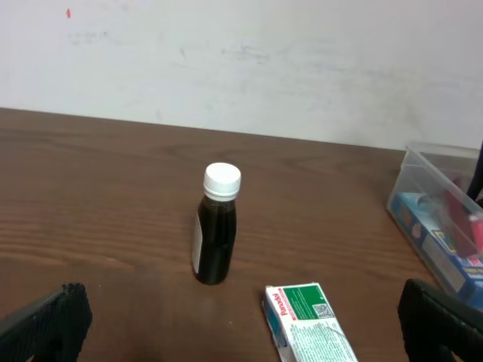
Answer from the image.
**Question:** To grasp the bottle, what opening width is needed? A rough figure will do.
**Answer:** 4 centimeters

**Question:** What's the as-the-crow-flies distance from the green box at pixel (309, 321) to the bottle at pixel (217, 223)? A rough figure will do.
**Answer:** 11 centimeters

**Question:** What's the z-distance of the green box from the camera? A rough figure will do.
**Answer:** 25 centimeters

